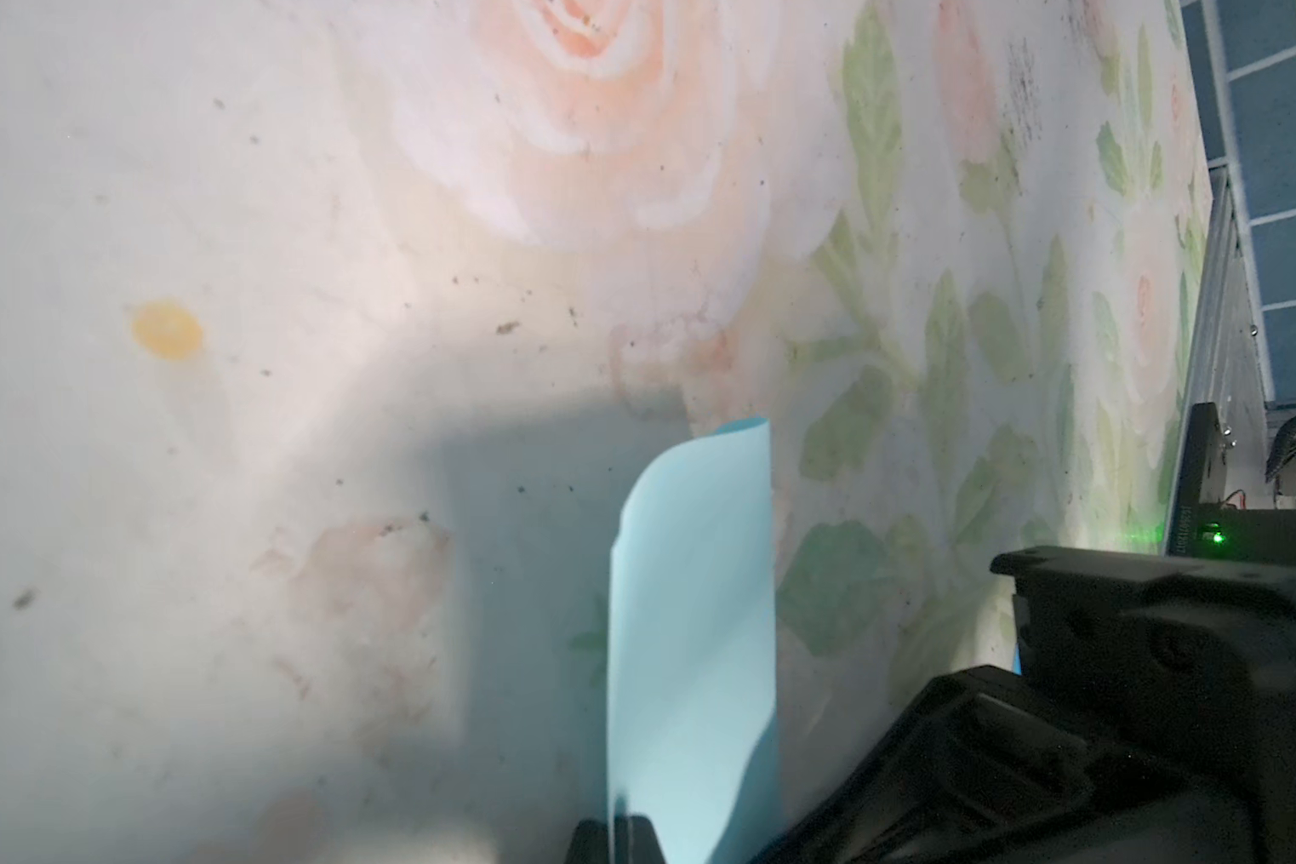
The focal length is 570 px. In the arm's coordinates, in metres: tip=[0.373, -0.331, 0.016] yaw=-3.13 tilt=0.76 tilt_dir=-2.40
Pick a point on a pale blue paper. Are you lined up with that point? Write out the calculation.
Pale blue paper: at (693, 772)
Where the gripper would land if lowered vertically: (610, 821)
Gap right in the picture ≈ 0.021 m
Gap up in the picture ≈ 0.002 m
Picture right, in the arm's axes = (cos(yaw), sin(yaw)) = (cos(-3.13), sin(-3.13)) = (-1.000, -0.012)
Picture up, in the arm's axes = (-sin(yaw), cos(yaw)) = (0.012, -1.000)
Move = gap right · picture right + gap up · picture up = 0.021 · (-1.000, -0.012) + 0.002 · (0.012, -1.000) = (-0.021, -0.002) m
New position = tip + move = (0.373, -0.331) + (-0.021, -0.002) = (0.352, -0.333) m
Distance to move = √((-0.021)² + (-0.002)²) = 0.021 m
Lined up (within 0.02 m)? 0.021 ≥ 0.02, so no
